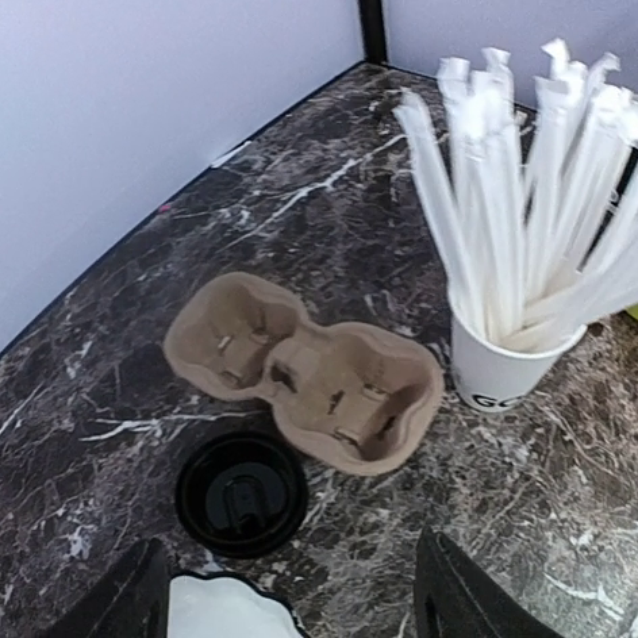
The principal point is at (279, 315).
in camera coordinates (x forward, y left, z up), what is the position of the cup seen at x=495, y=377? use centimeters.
(26.2, -13.1, -3.8)
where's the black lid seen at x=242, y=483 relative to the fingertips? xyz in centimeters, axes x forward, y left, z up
(22.2, 3.0, -6.5)
